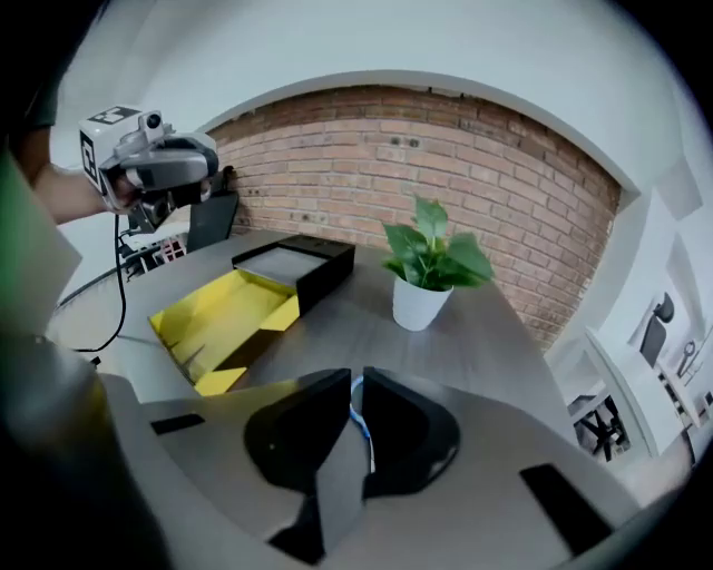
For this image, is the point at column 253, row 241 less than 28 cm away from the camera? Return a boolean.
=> False
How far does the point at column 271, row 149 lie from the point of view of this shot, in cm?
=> 65.2 cm
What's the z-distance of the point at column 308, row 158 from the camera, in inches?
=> 24.8 in
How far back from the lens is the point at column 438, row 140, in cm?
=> 45.7 cm
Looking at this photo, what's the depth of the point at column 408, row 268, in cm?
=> 24.8 cm
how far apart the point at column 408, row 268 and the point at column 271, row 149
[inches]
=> 36.0 in
